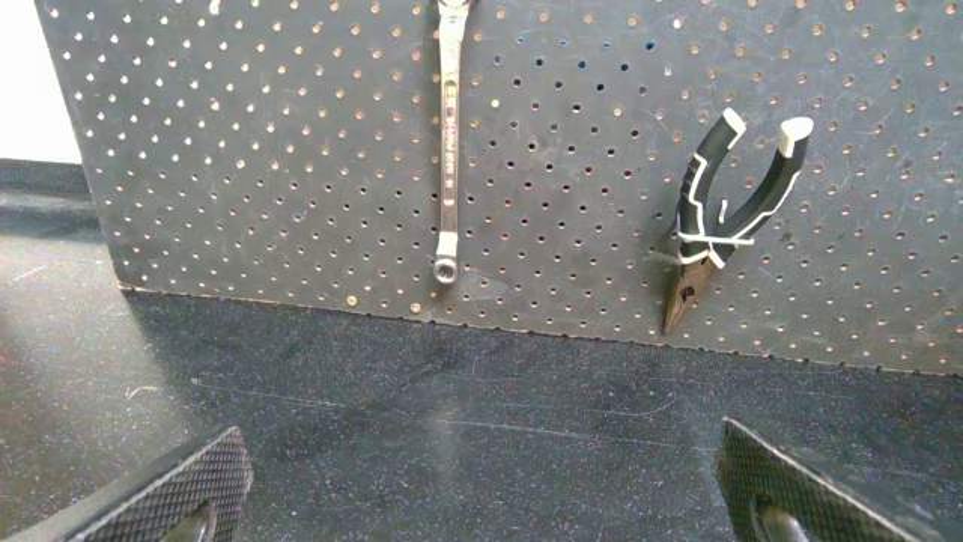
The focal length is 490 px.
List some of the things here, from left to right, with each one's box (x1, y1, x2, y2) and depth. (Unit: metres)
1. grey metal pegboard: [38, 0, 963, 372], 0.349 m
2. silver metal wrench: [433, 0, 471, 285], 0.321 m
3. black-handled pliers: [664, 108, 814, 334], 0.306 m

